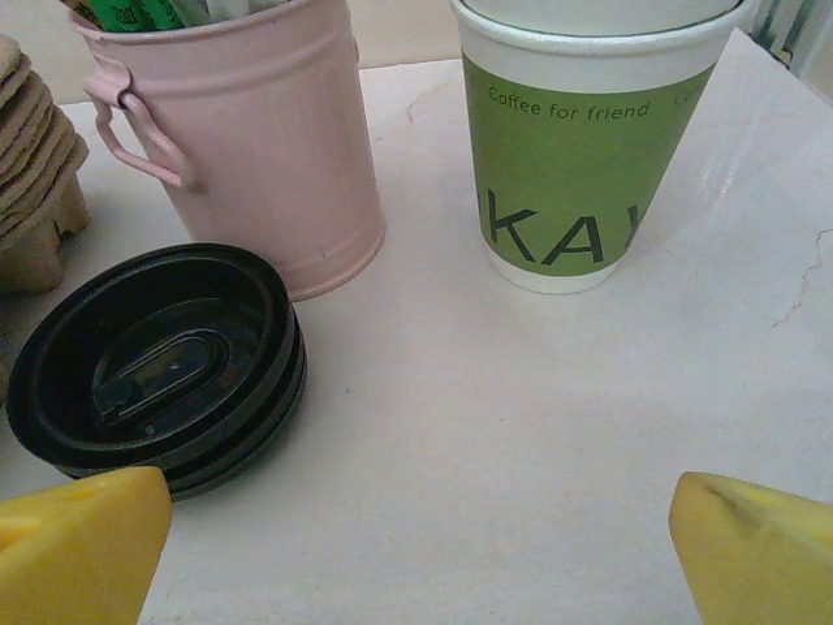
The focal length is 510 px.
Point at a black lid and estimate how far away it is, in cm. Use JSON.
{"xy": [158, 366], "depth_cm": 18.1}
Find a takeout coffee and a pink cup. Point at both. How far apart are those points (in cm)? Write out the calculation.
Takeout coffee: pixel (586, 156), depth ≈ 16.0 cm
Pink cup: pixel (249, 145), depth ≈ 17.1 cm
Offset across the image ≈ 11.0 cm
Depth offset = 17.1 - 16.0 = 1.1 cm
Straight-line distance = √(offset across the image² + depth offset²) = √(11.0² + 1.1²) = 11.1 cm
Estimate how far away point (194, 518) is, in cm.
16.8
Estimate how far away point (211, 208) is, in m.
0.191
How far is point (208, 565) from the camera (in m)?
0.158
